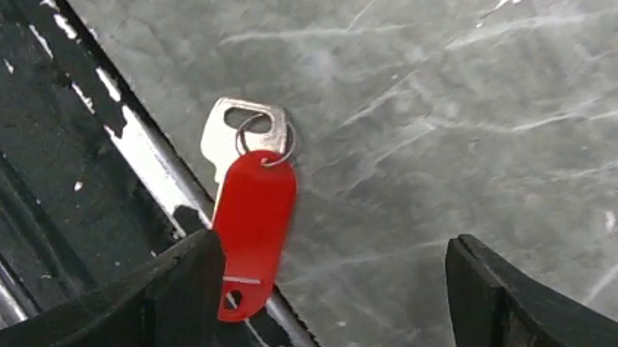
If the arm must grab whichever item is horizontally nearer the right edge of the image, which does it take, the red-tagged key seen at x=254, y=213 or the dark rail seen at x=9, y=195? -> the red-tagged key
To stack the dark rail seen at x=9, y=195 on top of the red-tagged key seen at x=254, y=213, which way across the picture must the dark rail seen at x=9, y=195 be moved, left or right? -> right
